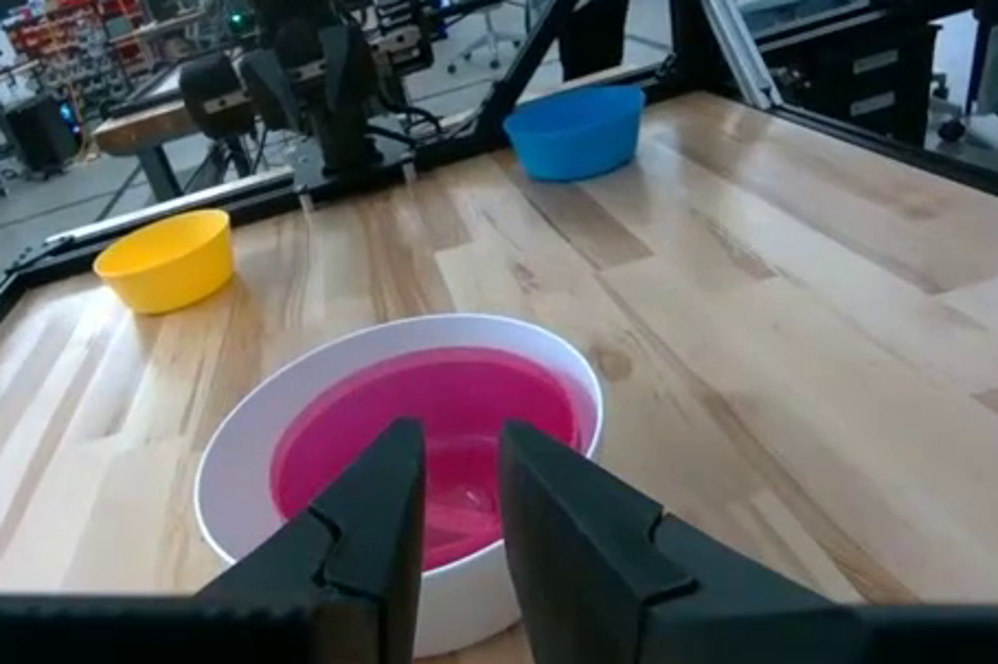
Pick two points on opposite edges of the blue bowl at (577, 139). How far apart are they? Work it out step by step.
Real size ≈ 10.1 cm
Edge pixels: (514, 145), (640, 124)
Size in pixels = sqrt((640 - 514)^2 + (145 - 124)^2) = 128 px
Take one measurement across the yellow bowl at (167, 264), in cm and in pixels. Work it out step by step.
Real size ≈ 10.1 cm
Edge pixels: (108, 284), (231, 243)
Size in pixels = sqrt((231 - 108)^2 + (284 - 243)^2) = 130 px
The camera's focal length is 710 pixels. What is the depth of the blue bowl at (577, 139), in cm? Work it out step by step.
Distance = focal length * real size / size in pixels = 710 * 10.1 / 128 = 56.0 cm
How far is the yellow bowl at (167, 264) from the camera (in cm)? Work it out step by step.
Distance = focal length * real size / size in pixels = 710 * 10.1 / 130 = 55.2 cm
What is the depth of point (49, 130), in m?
3.52
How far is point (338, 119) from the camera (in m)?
0.68
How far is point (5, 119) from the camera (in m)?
3.47
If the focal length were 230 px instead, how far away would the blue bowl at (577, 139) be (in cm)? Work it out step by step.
Distance = focal length * real size / size in pixels = 230 * 10.1 / 128 = 18.1 cm
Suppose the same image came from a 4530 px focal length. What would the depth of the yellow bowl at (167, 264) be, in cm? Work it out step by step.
Distance = focal length * real size / size in pixels = 4530 * 10.1 / 130 = 351.9 cm
